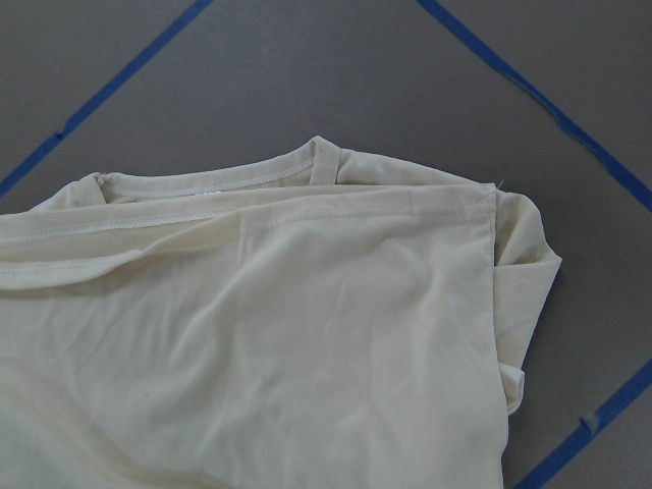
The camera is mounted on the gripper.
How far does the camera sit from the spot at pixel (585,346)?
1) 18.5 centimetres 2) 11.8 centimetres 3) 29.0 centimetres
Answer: 3)
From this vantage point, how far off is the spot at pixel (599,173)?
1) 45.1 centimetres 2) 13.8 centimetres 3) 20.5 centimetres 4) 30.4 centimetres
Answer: 4)
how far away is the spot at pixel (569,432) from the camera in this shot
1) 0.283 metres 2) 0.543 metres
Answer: 1)
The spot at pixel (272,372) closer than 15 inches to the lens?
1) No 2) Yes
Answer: 2)
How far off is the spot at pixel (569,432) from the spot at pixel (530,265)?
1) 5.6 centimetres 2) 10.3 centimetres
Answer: 2)
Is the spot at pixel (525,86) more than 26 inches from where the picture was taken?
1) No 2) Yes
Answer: 1)
